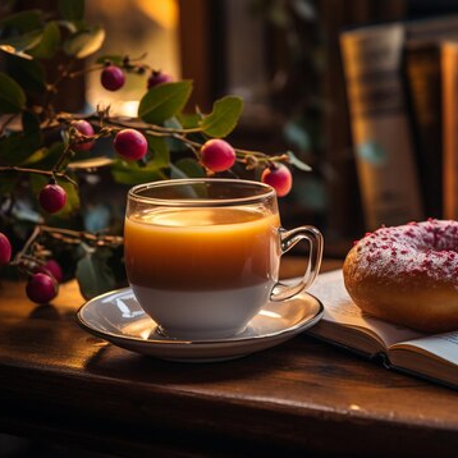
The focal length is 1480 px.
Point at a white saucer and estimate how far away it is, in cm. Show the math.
Pixel: (150, 342)
Endpoints: (78, 321), (311, 326)
Span in the image = sqrt((311 - 78)**2 + (326 - 321)**2) = 233 px
True span ~ 13.9 cm
Distance = focal length * true span / span in the image = 1480 * 13.9 / 233 = 88.3 cm
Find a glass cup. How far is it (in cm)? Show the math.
Pixel: (209, 255)
Endpoints: (124, 247), (319, 260)
Span in the image = sqrt((319 - 124)**2 + (260 - 247)**2) = 195 px
True span ~ 11.2 cm
Distance = focal length * true span / span in the image = 1480 * 11.2 / 195 = 85.0 cm
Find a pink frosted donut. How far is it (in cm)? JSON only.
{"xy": [448, 273], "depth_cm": 85.3}
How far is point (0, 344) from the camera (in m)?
0.901
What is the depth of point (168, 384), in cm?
81.8
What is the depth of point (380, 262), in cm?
87.2
